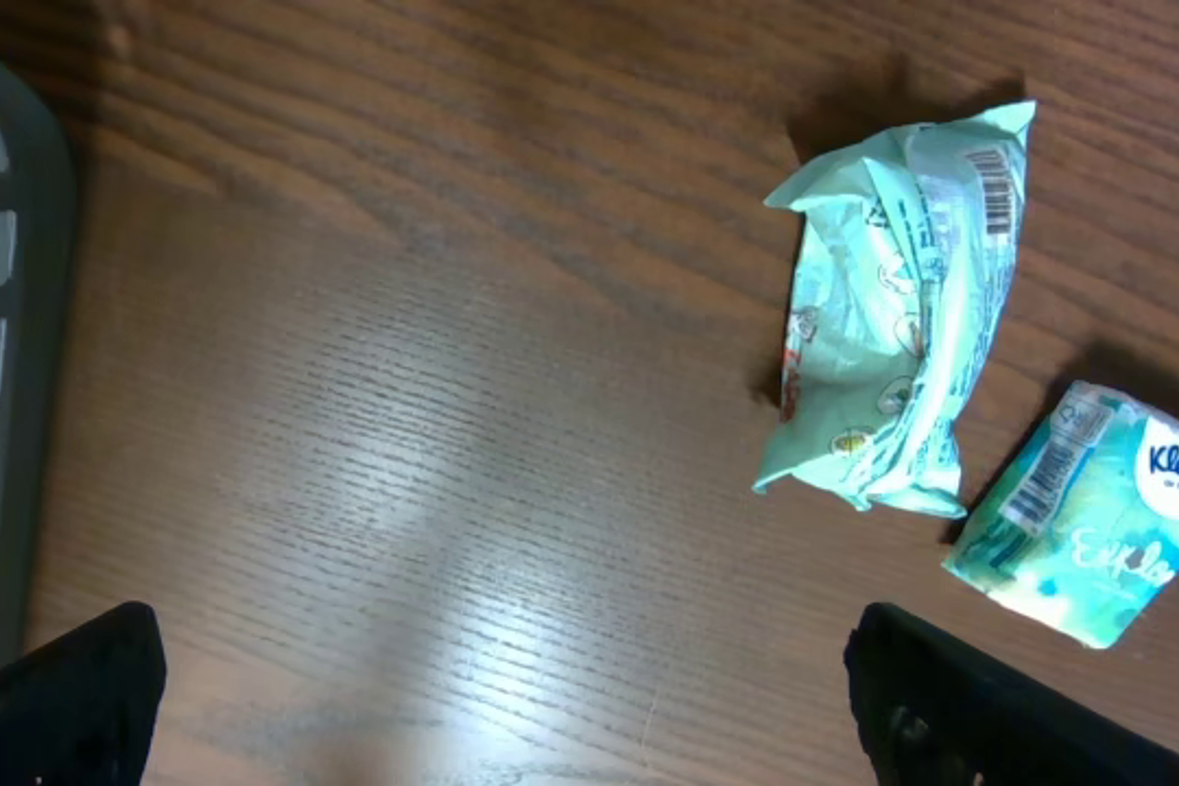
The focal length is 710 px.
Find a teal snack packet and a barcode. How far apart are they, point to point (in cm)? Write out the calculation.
Teal snack packet: at (911, 199), depth ≈ 18.2 cm
Barcode: at (987, 160), depth ≈ 19.0 cm
Gap across the image ≈ 2.9 cm
Depth gap = 19.0 − 18.2 = 0.8 cm
Distance = √(gap across the image² + depth gap²) = √(2.9² + 0.8²) = 3.0 cm
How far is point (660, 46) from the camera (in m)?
0.211
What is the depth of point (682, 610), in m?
0.267
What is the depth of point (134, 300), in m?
0.245
